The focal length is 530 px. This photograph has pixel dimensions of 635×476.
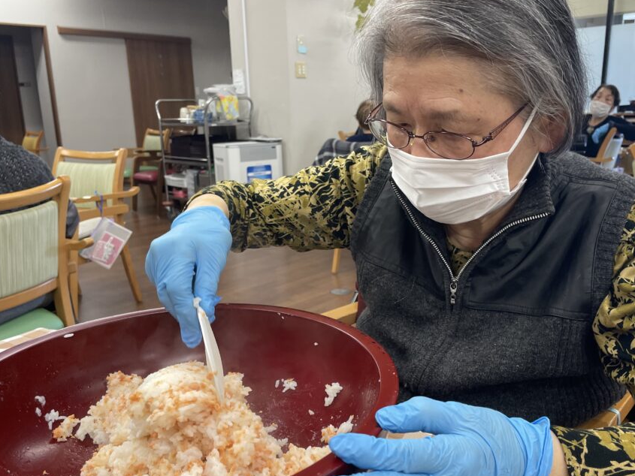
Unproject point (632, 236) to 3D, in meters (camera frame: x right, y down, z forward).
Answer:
(0.48, 0.00, 0.79)

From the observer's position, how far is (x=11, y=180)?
6.65ft

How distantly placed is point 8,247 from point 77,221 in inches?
31.4

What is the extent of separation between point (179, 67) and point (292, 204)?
8.63 metres

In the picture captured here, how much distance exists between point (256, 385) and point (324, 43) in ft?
16.0

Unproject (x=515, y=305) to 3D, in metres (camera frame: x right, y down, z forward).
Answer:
(0.33, 0.11, 0.87)

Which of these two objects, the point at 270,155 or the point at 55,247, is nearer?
the point at 55,247

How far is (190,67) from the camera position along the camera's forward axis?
30.2ft

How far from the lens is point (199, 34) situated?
920cm

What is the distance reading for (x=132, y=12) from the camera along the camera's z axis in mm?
8357

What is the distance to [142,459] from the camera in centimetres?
65

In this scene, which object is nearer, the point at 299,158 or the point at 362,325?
the point at 362,325

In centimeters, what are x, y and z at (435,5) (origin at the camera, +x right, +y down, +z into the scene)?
(17, -33, 76)

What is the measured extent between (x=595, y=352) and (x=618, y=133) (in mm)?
4850

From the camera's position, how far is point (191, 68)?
9216mm

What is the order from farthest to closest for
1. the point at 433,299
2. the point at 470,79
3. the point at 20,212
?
the point at 20,212
the point at 433,299
the point at 470,79

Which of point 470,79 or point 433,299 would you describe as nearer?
point 470,79

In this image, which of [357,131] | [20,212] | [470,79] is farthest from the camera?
[357,131]

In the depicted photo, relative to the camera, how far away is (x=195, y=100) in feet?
26.0

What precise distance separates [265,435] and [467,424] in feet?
0.87

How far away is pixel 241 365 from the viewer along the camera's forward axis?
895 millimetres

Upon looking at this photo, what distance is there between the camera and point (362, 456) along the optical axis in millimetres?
518

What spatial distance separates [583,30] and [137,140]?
28.5 feet
